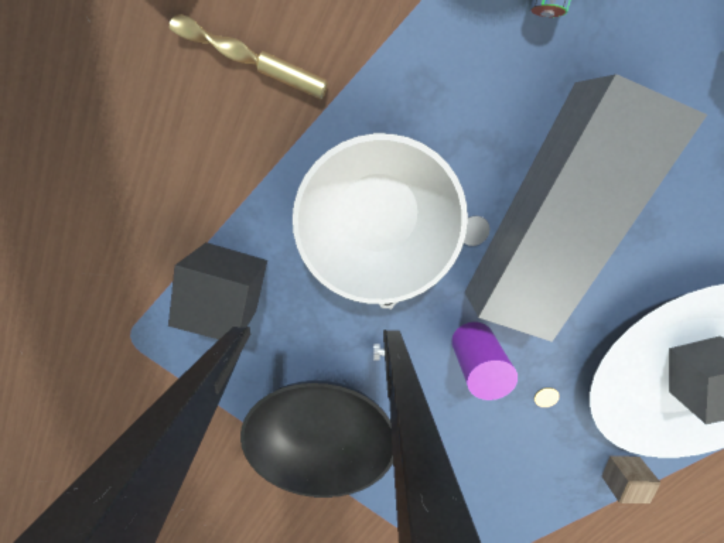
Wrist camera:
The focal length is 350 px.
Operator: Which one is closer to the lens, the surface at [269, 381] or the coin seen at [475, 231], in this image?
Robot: The coin seen at [475, 231]
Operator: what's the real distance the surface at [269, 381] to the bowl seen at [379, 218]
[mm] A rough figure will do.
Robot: 163 mm
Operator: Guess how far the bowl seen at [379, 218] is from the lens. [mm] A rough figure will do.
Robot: 225 mm
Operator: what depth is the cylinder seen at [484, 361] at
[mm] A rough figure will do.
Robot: 218 mm
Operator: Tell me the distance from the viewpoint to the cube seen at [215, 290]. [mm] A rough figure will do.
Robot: 203 mm
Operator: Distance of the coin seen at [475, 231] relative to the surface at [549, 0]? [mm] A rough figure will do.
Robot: 122 mm
